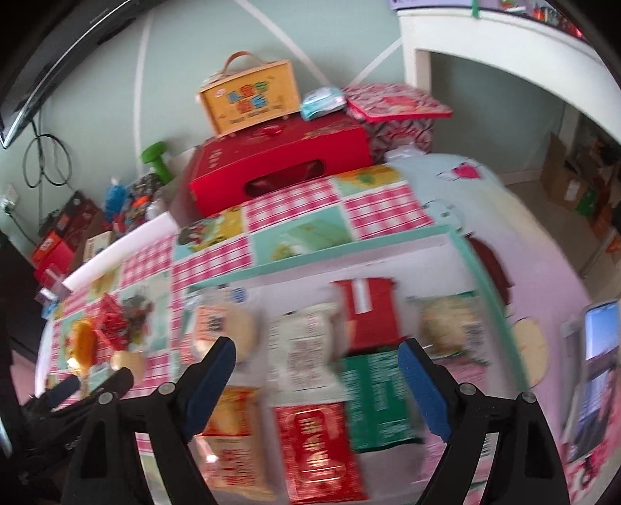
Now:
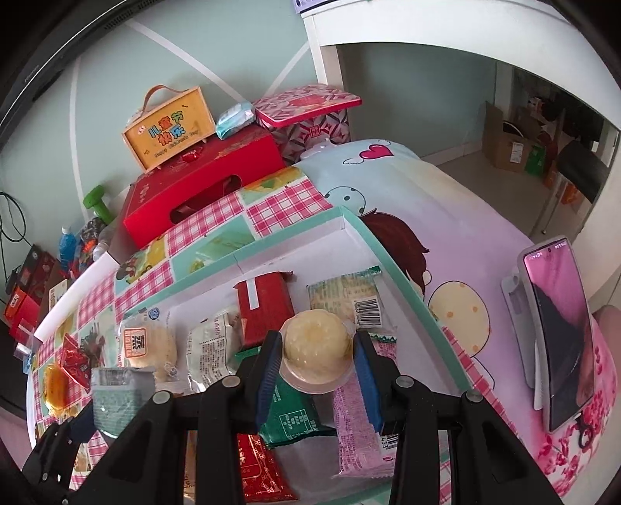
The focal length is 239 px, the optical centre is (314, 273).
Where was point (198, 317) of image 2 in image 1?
[282, 307]
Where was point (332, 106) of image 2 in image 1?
[425, 113]
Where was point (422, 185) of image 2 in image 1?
[509, 218]
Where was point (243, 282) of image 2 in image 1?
[348, 281]
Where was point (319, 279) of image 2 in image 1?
[420, 293]
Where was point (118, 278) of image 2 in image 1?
[180, 243]
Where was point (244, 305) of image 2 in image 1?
[350, 307]
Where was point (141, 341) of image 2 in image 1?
[221, 324]
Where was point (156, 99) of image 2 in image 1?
[238, 64]
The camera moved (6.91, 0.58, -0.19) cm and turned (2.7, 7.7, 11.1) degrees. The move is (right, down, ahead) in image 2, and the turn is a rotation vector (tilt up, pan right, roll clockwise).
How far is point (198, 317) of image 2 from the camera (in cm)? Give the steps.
In image 1: (282, 307)
Lens distortion: too large to triangulate
Depth by eye ≈ 22.8 cm
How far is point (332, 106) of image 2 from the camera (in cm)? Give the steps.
In image 1: (425, 113)
Lens distortion: too large to triangulate
Depth by eye ≈ 38.5 cm
